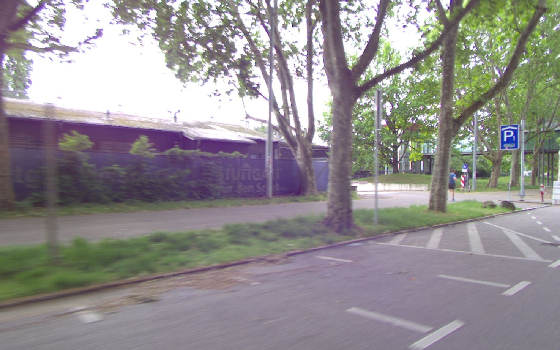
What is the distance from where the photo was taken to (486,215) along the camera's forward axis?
15.4 meters

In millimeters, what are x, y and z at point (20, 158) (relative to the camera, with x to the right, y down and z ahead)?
(-8761, -545, 12189)

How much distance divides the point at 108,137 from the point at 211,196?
6.78 metres

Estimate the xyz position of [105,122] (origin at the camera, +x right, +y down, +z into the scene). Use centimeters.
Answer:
(-906, -265, 1903)

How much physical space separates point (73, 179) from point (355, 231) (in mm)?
9965

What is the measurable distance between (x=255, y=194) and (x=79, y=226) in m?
10.8

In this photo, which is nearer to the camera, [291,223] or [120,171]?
[291,223]

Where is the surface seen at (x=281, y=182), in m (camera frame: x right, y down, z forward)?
(0.06, 0.37, 20.78)

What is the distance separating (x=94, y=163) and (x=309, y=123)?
1135 centimetres

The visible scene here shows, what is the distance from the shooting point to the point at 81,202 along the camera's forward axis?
1354 centimetres

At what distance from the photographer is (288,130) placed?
2091 cm

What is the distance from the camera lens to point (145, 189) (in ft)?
48.9

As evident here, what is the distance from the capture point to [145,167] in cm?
1474

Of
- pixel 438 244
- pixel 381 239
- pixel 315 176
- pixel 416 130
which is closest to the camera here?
pixel 438 244

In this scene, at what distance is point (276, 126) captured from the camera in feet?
73.5

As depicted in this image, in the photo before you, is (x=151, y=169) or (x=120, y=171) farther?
(x=151, y=169)

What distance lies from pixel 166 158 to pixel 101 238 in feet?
27.2

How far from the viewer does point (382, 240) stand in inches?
407

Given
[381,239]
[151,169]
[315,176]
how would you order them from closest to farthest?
[381,239] < [151,169] < [315,176]

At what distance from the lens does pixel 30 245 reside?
6577mm

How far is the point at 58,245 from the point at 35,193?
683 centimetres

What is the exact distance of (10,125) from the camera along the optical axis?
1599 cm

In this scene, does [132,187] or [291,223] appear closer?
[291,223]
